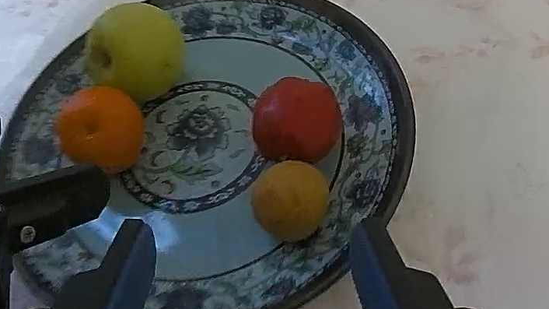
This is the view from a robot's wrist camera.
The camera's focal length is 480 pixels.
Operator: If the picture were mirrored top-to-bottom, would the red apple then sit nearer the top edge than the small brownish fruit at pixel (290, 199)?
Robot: No.
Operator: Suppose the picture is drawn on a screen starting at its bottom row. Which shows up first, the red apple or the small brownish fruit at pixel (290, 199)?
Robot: The small brownish fruit.
